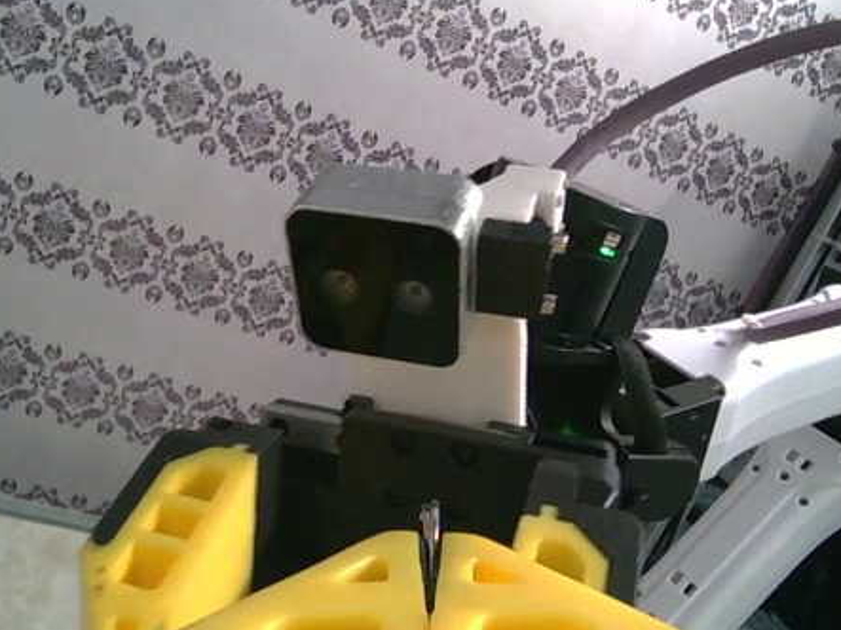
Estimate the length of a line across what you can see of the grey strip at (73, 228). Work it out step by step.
Physical span ≈ 6.6 cm
Opposite edges: (59, 273), (83, 197)
Span in the image = √((83 - 59)² + (273 - 197)²) = 80 px
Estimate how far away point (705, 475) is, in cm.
32.9
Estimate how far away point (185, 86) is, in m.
0.58
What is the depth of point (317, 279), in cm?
17.6
